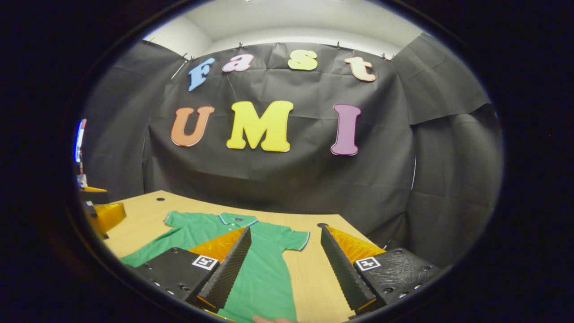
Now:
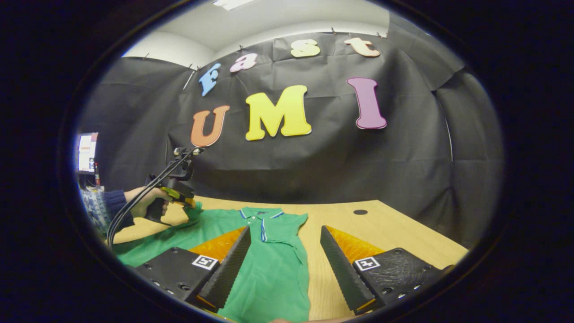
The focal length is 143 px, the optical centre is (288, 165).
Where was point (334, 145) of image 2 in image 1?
[307, 165]
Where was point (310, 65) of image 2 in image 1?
[302, 80]
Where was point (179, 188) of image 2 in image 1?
moved
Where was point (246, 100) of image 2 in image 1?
[232, 106]
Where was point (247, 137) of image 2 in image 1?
[228, 144]
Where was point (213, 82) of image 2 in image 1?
[203, 78]
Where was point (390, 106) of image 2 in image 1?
[366, 135]
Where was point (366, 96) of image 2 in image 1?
[346, 124]
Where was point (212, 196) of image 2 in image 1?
[189, 196]
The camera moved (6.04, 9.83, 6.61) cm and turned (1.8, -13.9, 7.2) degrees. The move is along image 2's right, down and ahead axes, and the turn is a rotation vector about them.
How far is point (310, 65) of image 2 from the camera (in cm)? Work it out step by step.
In image 1: (302, 80)
Lens distortion: too large to triangulate
Depth by eye ≈ 65.0 cm
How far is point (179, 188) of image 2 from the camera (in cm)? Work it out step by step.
In image 1: it moved, so can't triangulate
Depth by eye ≈ 28.8 cm
